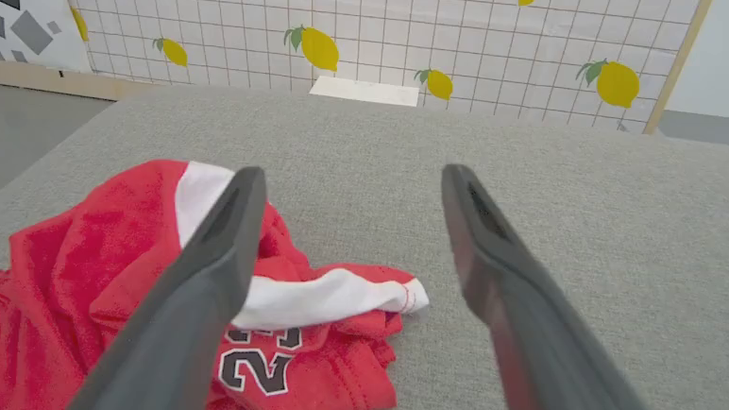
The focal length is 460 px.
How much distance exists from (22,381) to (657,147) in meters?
0.481

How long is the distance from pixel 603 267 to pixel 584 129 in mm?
200

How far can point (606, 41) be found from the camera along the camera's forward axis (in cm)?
85.0

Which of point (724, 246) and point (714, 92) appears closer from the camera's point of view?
point (724, 246)

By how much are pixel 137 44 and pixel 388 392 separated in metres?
1.047

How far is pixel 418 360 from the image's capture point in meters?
0.245

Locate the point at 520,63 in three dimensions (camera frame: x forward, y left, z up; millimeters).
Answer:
(902, -305, 279)

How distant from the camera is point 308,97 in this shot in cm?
47.5

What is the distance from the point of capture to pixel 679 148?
0.429 meters

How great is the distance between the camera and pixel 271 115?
434 mm

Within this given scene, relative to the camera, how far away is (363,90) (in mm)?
948

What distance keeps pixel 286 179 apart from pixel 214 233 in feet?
0.857

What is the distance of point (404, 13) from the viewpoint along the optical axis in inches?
34.19

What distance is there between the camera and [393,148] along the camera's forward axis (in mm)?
391

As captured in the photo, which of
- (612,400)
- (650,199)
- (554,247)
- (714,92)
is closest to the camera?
(612,400)

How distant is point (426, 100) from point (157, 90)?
61.1cm

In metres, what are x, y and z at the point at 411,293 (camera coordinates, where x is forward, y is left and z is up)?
(0.246, -0.023, -0.044)

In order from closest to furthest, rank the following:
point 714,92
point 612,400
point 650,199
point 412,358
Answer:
point 612,400
point 412,358
point 650,199
point 714,92

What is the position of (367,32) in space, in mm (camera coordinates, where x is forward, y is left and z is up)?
(904, -5, 349)

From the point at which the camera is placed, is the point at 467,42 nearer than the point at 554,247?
No

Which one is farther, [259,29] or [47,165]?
[259,29]

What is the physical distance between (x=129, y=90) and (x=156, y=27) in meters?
0.192

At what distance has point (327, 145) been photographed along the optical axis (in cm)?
39.2
